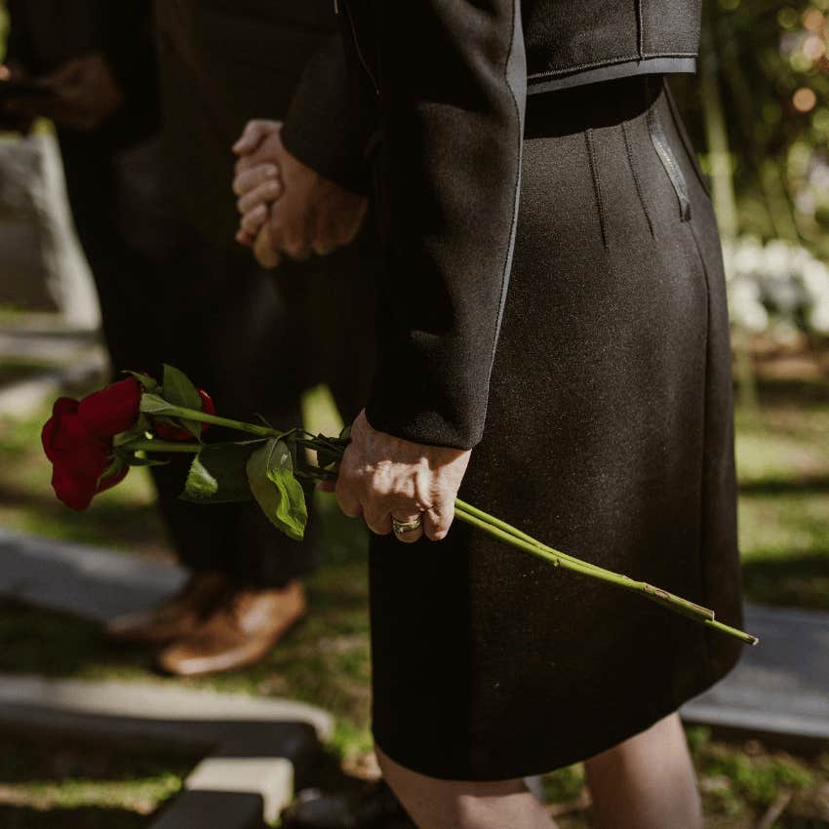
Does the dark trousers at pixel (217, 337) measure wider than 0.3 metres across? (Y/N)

Y

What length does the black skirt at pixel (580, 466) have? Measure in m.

0.61 metres

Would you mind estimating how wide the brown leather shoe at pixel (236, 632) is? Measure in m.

0.10 metres

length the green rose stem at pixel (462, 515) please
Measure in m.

0.55 metres

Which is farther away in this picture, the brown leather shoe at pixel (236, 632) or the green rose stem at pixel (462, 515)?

the brown leather shoe

